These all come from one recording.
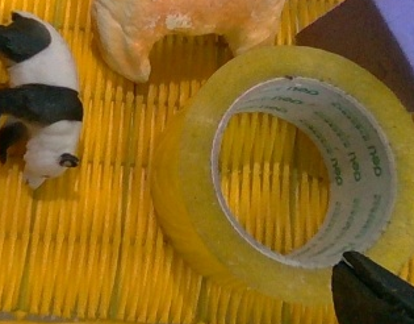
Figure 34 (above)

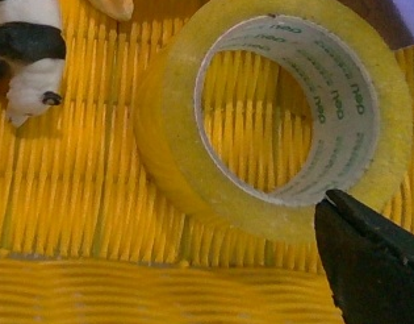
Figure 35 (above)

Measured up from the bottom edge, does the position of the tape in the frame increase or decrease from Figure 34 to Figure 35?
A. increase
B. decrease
A.
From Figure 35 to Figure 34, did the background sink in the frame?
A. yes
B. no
A.
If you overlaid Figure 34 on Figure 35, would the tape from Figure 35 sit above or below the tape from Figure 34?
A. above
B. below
A.
